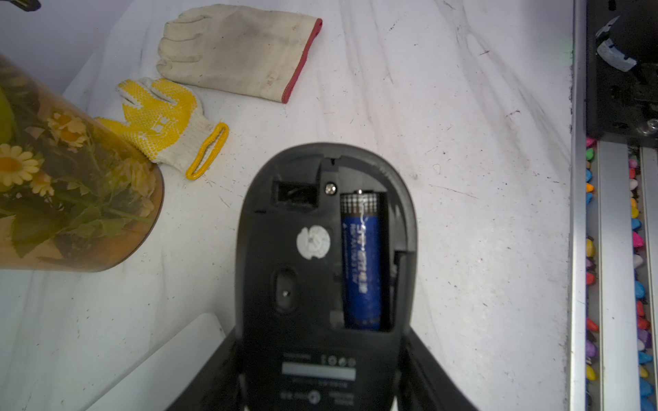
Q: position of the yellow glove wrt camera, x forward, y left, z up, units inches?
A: (12.2, 8.4, 3.7)
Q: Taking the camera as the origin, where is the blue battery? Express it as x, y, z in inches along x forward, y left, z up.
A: (2.9, -0.5, 0.0)
